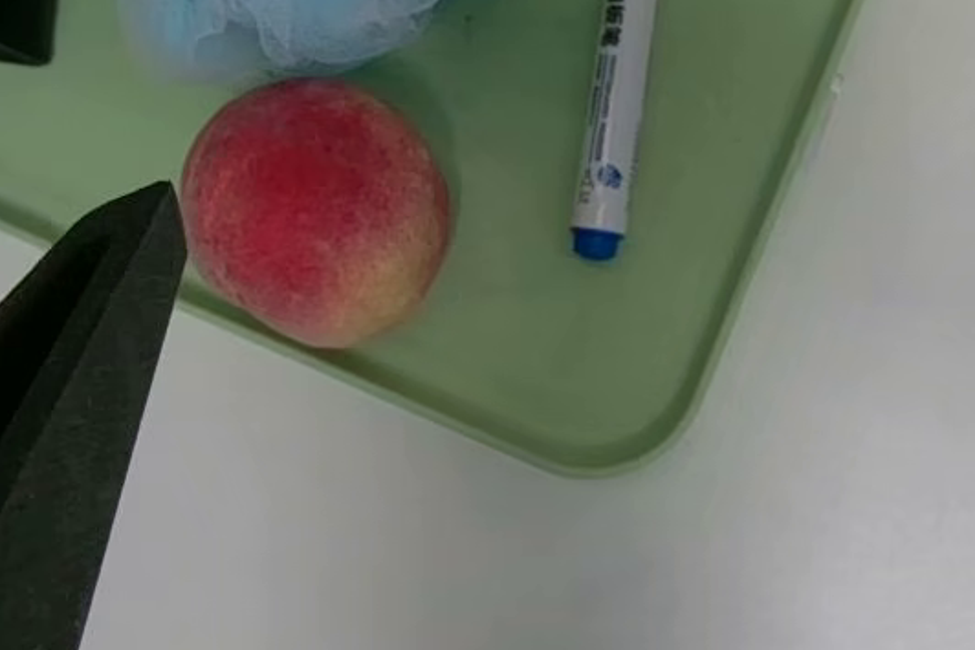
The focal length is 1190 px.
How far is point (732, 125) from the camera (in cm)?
35.1
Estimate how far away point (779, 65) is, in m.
0.350
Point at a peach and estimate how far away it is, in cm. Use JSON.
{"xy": [312, 187], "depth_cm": 30.2}
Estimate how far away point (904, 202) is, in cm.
34.2
